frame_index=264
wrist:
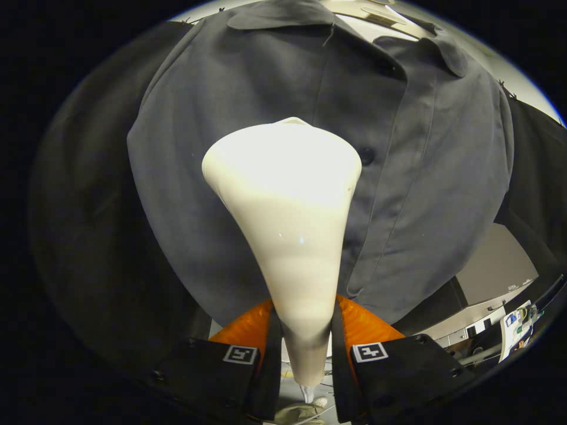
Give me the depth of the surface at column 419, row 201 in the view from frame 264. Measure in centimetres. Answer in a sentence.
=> The surface at column 419, row 201 in the view from frame 264 appears at a camera distance of 15.9cm.
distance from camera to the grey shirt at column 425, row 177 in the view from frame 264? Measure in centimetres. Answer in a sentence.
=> Relative to the camera, the grey shirt at column 425, row 177 in the view from frame 264 sits at a depth of 14.6cm.
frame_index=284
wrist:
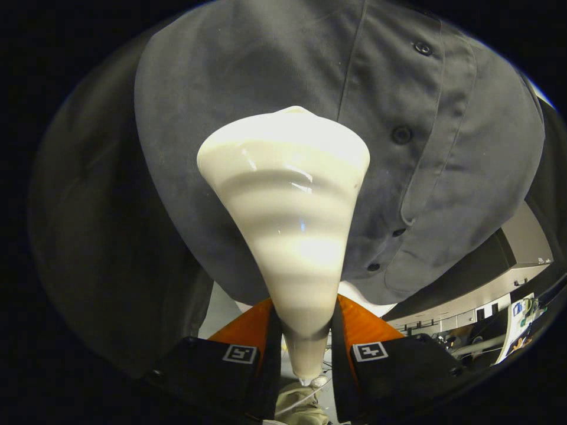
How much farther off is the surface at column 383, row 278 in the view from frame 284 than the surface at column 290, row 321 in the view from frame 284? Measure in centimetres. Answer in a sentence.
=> The depth of the surface at column 383, row 278 in the view from frame 284 exceeds that of the surface at column 290, row 321 in the view from frame 284 by 14.9cm.
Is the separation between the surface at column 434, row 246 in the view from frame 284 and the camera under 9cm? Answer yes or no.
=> no
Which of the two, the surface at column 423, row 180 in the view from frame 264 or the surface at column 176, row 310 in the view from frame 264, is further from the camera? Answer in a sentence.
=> Of the surface at column 423, row 180 in the view from frame 264 and the surface at column 176, row 310 in the view from frame 264, the more distant from the viewpoint is the surface at column 176, row 310 in the view from frame 264.
